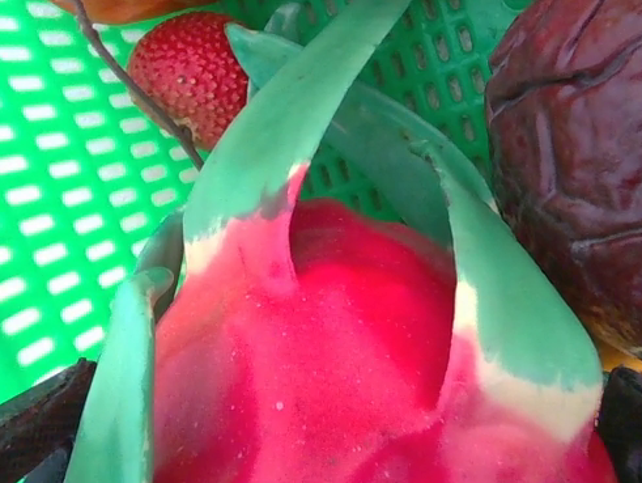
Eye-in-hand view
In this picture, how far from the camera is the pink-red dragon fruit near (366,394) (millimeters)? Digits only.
74

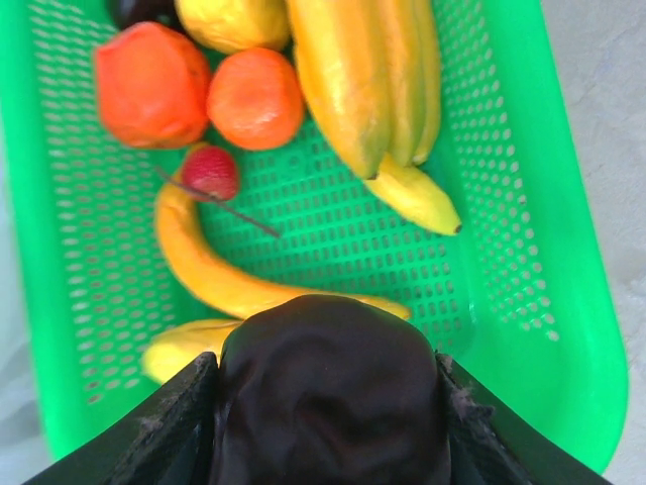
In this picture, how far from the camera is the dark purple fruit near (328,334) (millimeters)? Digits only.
88

